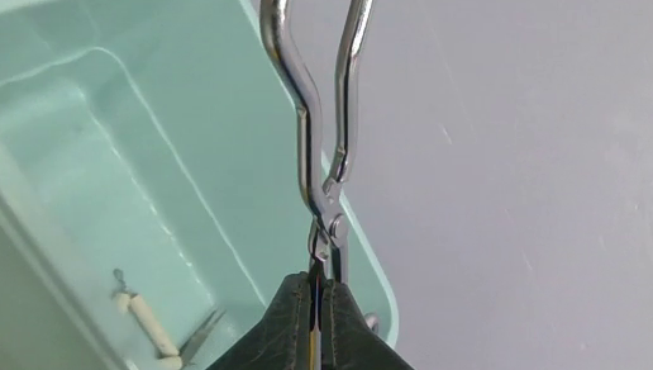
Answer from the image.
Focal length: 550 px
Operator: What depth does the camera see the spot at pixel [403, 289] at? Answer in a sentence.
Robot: From where the picture was taken, the spot at pixel [403, 289] is about 48.2 centimeters away.
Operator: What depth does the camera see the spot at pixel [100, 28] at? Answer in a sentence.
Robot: From where the picture was taken, the spot at pixel [100, 28] is about 33.8 centimeters away.
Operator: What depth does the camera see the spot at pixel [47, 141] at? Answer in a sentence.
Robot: From where the picture was taken, the spot at pixel [47, 141] is about 35.9 centimeters away.
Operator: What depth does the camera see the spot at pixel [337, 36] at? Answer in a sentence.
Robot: From where the picture was taken, the spot at pixel [337, 36] is about 38.3 centimeters away.
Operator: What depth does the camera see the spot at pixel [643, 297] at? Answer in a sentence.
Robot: From where the picture was taken, the spot at pixel [643, 297] is about 42.1 centimeters away.
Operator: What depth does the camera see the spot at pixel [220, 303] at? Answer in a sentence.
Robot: From where the picture was taken, the spot at pixel [220, 303] is about 44.7 centimeters away.
